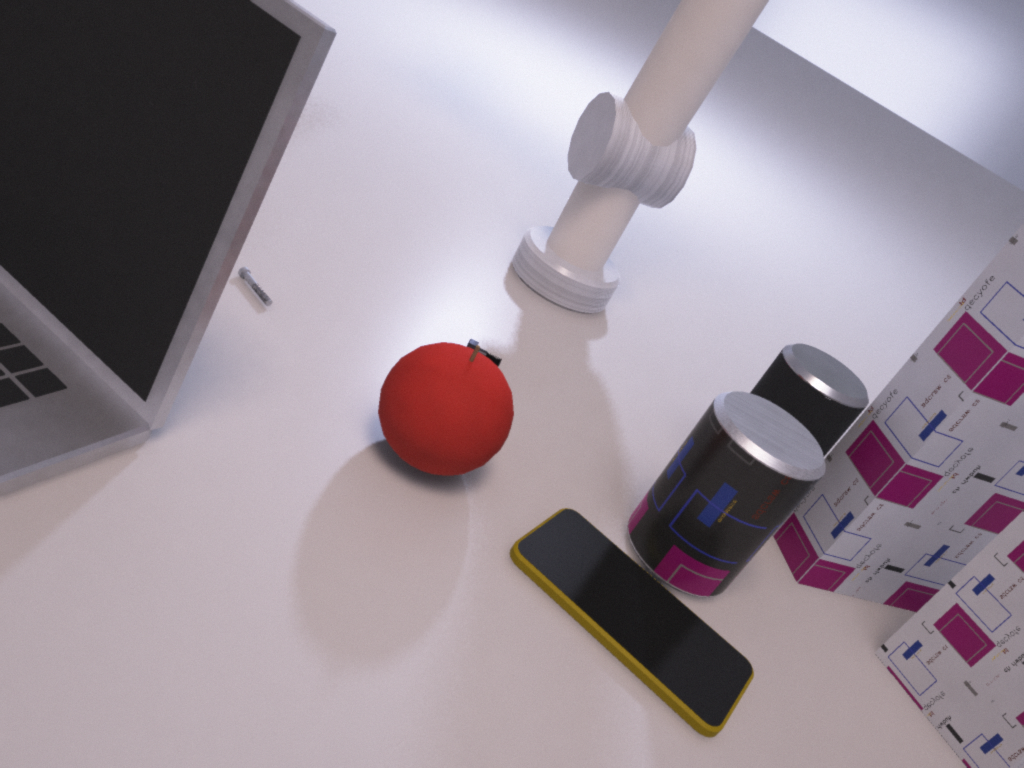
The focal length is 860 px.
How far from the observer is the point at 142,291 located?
0.409 metres

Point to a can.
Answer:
(724, 493)

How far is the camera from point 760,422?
0.493 m

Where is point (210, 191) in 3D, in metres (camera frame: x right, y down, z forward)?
(-0.134, -0.086, 0.382)

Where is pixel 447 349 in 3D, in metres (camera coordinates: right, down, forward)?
(-0.036, -0.019, 0.483)

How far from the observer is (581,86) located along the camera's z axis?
156.2 cm

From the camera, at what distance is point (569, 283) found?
29.58 inches

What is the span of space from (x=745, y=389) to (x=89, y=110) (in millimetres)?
594

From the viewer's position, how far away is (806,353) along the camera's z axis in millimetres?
583

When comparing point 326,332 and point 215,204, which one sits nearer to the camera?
point 215,204

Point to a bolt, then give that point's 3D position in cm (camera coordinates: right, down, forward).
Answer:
(254, 285), at (-17.2, -6.6, 57.1)

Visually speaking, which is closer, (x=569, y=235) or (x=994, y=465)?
(x=994, y=465)

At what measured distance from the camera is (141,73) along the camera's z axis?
389 millimetres

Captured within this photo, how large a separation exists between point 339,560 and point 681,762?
0.635 feet

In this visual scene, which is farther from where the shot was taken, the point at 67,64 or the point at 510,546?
the point at 510,546

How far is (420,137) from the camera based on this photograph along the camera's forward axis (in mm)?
962

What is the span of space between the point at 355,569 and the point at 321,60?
23.5 cm

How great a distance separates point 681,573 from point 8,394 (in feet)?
1.209

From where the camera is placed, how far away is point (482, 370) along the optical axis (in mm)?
479
